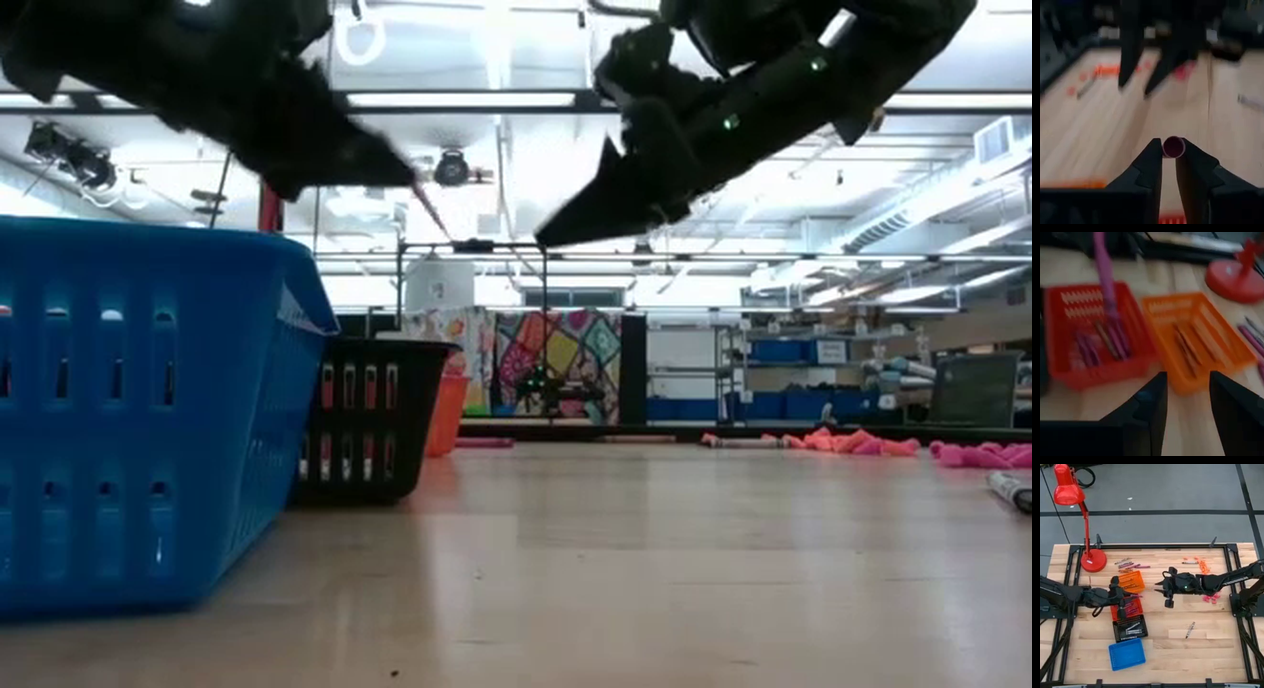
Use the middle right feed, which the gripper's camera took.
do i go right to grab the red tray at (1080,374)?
no
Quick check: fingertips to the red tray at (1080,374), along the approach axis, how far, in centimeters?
In the gripper's forward direction, the gap from the tips to the red tray at (1080,374) measures 8.5 centimeters.
